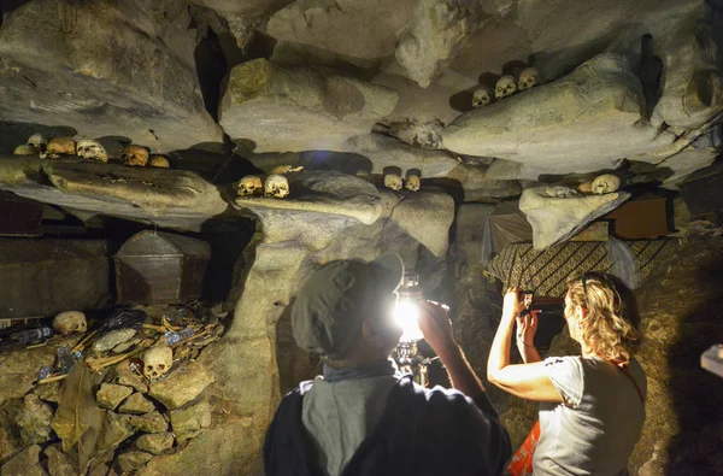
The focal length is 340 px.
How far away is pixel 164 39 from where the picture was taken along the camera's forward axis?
3.37m

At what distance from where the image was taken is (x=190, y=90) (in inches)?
145

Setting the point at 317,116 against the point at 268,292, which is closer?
the point at 317,116

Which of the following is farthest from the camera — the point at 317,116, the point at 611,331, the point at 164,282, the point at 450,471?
the point at 164,282

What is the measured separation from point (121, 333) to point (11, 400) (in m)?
1.33

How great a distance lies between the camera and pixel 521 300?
98.3 inches

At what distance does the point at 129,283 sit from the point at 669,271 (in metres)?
6.94

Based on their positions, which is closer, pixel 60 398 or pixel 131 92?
pixel 131 92

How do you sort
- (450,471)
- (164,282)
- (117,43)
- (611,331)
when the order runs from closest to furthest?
(450,471) → (611,331) → (117,43) → (164,282)

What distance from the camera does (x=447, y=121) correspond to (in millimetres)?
4641

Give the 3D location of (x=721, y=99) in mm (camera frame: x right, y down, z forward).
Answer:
(2960, -1140, 2791)

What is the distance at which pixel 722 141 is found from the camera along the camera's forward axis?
3402 mm

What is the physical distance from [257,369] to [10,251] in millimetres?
3461

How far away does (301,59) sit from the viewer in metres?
3.64

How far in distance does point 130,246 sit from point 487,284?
237 inches

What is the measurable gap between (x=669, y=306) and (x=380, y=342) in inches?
152

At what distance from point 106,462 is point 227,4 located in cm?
573

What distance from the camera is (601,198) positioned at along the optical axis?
14.1 ft

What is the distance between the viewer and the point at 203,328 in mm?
5172

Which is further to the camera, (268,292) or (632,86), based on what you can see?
(268,292)

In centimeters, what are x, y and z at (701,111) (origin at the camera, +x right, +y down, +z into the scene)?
(288, -107, 287)

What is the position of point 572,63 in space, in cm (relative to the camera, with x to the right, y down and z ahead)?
(226, -187, 362)

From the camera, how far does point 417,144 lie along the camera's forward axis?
4941 mm
